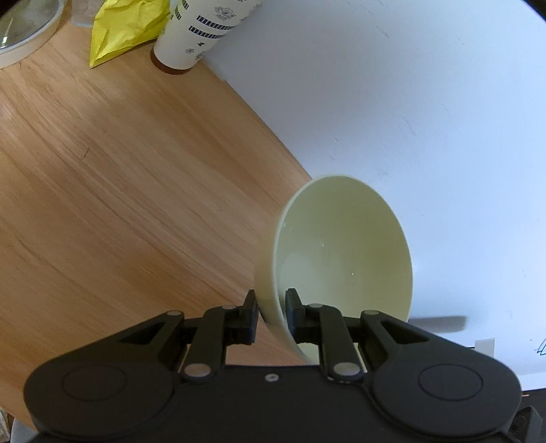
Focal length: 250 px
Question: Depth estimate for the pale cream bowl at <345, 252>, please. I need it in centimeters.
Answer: Looking through the camera, the pale cream bowl at <345, 252> is about 20.0 cm away.

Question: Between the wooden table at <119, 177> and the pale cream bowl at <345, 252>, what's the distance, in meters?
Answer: The pale cream bowl at <345, 252> lies at a distance from the wooden table at <119, 177> of about 0.250 m.

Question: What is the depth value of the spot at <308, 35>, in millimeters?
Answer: From the lens, the spot at <308, 35> is about 277 mm away.

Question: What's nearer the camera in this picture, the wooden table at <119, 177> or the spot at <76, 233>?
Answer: Of the two, the wooden table at <119, 177> and the spot at <76, 233>, the one nearest the camera is the spot at <76, 233>.

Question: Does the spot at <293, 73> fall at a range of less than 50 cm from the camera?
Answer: Yep.

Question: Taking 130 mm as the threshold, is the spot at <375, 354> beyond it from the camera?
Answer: Nope.

